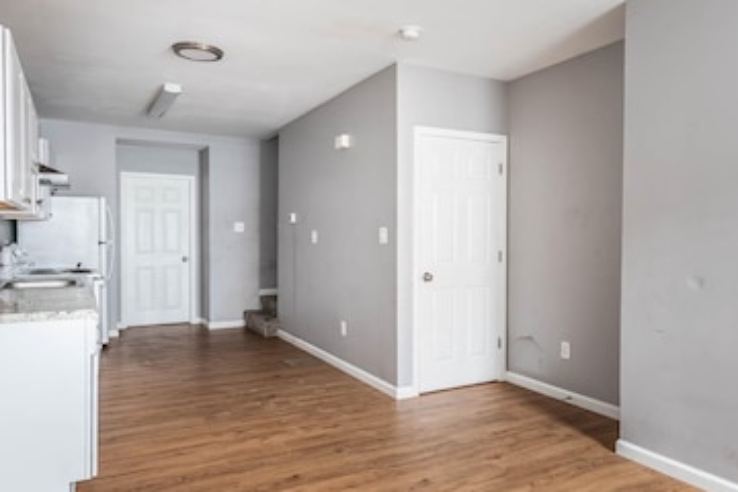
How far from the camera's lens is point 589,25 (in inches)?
130

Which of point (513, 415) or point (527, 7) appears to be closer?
point (527, 7)

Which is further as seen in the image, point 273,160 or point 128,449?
point 273,160

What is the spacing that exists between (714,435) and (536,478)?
874 mm

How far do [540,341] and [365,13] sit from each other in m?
2.65

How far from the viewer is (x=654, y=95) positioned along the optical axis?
280 centimetres

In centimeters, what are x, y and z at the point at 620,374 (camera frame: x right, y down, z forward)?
(153, 78, 327)

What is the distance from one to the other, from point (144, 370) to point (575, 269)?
3807mm

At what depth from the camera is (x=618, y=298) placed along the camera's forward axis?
11.7 feet

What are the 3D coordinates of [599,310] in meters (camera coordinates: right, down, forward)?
(1.58, 0.44, 3.70)

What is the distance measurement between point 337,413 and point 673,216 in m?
2.48

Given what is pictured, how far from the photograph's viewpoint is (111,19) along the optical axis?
137 inches

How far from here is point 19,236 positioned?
601 cm

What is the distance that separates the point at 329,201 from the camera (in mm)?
5347

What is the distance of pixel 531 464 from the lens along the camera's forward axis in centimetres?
293

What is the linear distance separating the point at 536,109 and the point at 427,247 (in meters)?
1.35

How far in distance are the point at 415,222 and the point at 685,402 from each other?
7.17 feet

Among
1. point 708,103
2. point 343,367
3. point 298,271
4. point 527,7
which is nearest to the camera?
point 708,103

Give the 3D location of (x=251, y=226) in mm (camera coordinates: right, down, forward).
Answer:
(-1492, -244, 7555)

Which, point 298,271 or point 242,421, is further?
point 298,271

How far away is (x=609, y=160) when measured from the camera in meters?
3.62

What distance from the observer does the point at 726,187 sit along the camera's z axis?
2452 millimetres

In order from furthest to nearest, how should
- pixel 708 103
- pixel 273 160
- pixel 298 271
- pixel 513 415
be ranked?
1. pixel 273 160
2. pixel 298 271
3. pixel 513 415
4. pixel 708 103
